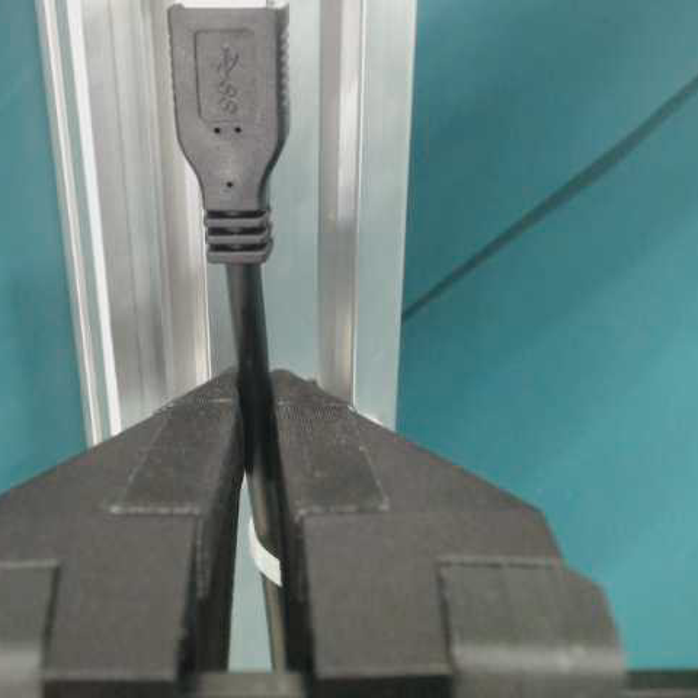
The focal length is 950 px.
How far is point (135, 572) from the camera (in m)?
0.076
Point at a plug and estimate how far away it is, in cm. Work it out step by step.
Pixel: (229, 50)
Opposite edges: (178, 134), (287, 133)
Span in pixels = sqrt((287 - 178)^2 + (134 - 133)^2) = 109 px
Actual span: about 1.5 cm
Distance from the camera = focal length * actual span / span in pixels = 950 * 1.5 / 109 = 13.1 cm
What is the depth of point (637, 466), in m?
0.276
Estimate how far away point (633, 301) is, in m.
0.247
